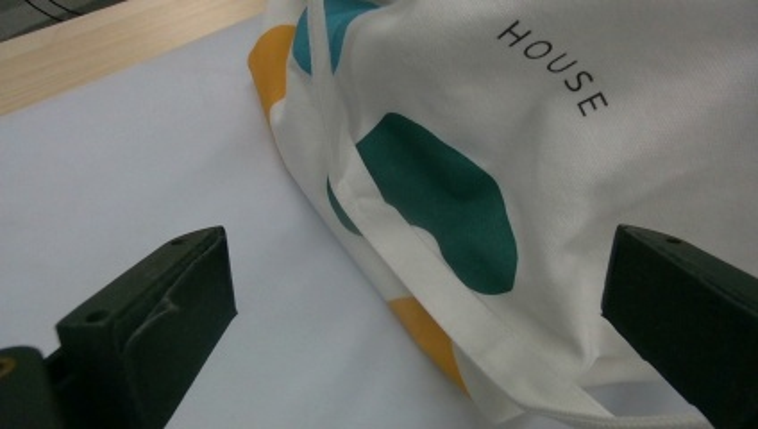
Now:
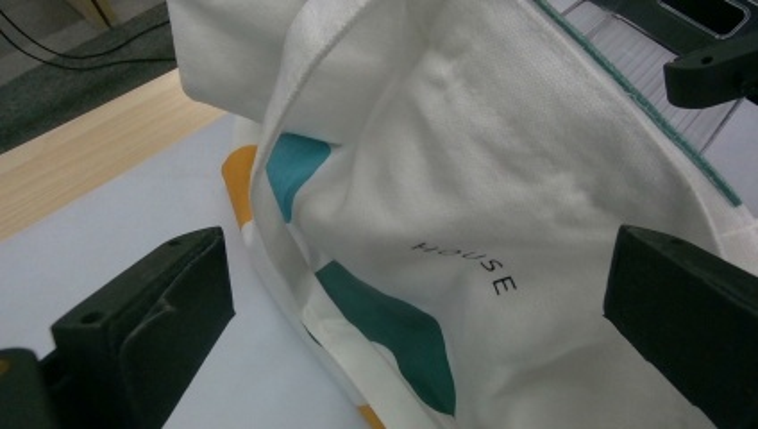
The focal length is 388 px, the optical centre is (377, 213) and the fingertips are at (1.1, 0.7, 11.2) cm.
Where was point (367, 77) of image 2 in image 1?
out of view
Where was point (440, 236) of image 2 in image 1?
[538, 10]
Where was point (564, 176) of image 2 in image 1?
out of view
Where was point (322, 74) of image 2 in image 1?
out of view
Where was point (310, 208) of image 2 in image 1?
[367, 29]
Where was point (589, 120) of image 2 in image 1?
out of view
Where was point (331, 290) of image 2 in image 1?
[371, 165]
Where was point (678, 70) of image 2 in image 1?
out of view
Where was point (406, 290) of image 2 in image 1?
[468, 134]
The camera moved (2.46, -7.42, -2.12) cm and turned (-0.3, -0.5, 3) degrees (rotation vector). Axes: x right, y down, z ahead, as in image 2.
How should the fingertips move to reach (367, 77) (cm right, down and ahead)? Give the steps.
In image 1: out of view, so can't triangulate
Estimated depth ~ 17.2 cm
Right of the camera = (x - centre x) * depth / focal length = (367 - 377) * 17.2 / 388 = -0.4 cm
Down from the camera = (y - centre y) * depth / focal length = (77 - 213) * 17.2 / 388 = -6.0 cm
Offset = (right, down, depth) - fingertips = (-0.4, -6.0, 17.2) - (1.1, 0.7, 11.2) = (-1.5, -6.7, 6.0) cm
Between the fingers? no
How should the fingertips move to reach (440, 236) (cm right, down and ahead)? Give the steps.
In image 1: (538, 10)
Lens distortion: small
Without the rotation = (538, 10) rotated by (0.3, 0.5, -3) degrees = (531, -2)
Parallax in y = -2 - 236 = -238 px
Pixels from centre = -2 - 213 = -215 px
Depth = (focal length * move down - pixels from centre * move ahead) / parallax = (388 * (-7.42) - (-215) * (-2.12)) / (-238) = (-2878.96 - 455.8) / (-238) = -3334.76 / (-238) = 14.0 cm
Right of the camera = (x - centre x) * depth / focal length = (440 - 377) * 14.0 / 388 = 2.3 cm
Down from the camera = (y - centre y) * depth / focal length = (236 - 213) * 14.0 / 388 = 0.8 cm
Offset = (right, down, depth) - fingertips = (2.3, 0.8, 14.0) - (1.1, 0.7, 11.2) = (1.2, 0.1, 2.8) cm
Between the fingers? no
